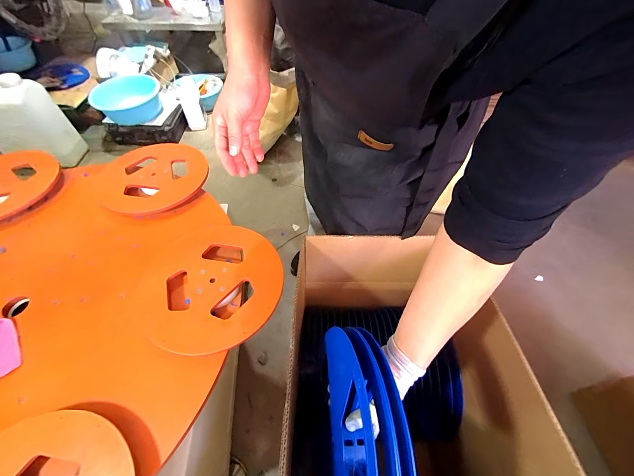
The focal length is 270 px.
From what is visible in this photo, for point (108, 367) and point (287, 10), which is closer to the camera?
point (287, 10)

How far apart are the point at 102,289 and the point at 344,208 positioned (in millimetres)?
535

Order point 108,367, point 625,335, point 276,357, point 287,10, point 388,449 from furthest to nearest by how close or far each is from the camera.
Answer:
point 625,335
point 276,357
point 108,367
point 388,449
point 287,10

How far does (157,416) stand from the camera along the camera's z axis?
450mm

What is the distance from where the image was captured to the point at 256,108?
38.7 cm

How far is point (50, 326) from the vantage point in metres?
0.503

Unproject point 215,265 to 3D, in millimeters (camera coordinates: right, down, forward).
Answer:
(-209, 57, 554)

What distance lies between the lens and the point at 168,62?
168.4 cm

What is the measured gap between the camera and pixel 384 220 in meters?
0.568

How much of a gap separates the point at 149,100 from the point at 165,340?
60.04 inches

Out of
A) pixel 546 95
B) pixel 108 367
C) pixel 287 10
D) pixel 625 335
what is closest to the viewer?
pixel 546 95

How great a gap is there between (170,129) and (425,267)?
5.421 feet

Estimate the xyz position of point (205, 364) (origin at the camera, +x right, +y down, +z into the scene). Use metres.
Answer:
(-0.212, 0.241, 0.512)

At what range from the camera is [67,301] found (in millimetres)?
532

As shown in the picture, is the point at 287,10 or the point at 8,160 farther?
the point at 8,160

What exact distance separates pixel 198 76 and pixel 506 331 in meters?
2.105

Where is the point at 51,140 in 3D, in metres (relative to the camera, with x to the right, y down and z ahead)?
(-1.229, -0.451, 1.245)

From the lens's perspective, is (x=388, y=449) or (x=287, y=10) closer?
(x=287, y=10)

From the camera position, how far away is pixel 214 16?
5.615 feet

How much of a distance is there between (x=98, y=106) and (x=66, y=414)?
153.4 cm

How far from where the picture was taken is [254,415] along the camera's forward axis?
857 millimetres

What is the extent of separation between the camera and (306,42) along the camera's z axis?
24.3cm

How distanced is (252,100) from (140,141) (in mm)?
1514
